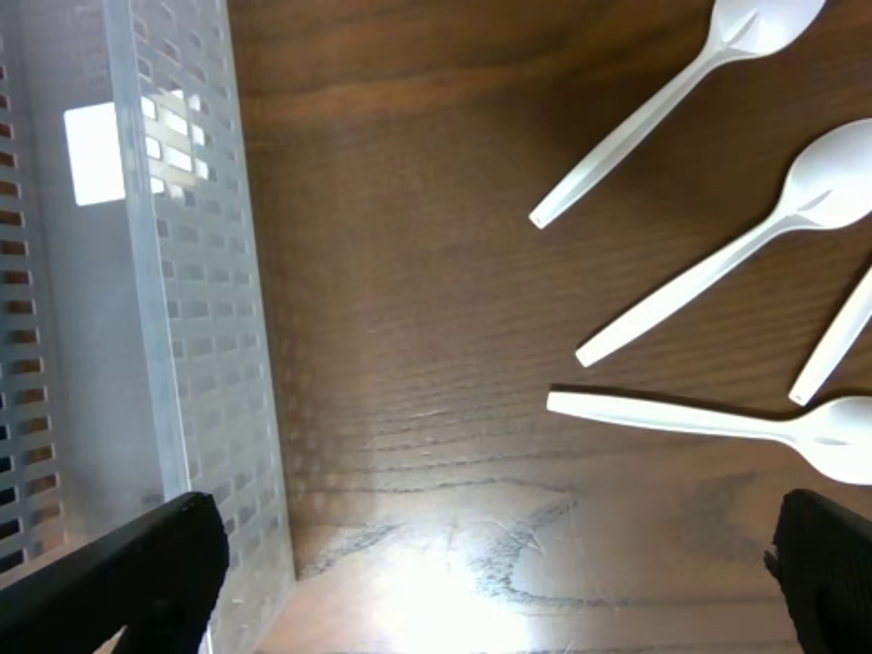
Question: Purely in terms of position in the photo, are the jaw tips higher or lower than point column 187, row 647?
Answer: higher

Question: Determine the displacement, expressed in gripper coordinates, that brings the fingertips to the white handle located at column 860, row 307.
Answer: 0.155 meters to the right; 0.025 meters down; 0.156 meters forward

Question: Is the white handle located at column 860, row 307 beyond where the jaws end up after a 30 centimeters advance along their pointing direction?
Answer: no

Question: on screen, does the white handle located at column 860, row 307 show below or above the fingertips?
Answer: above

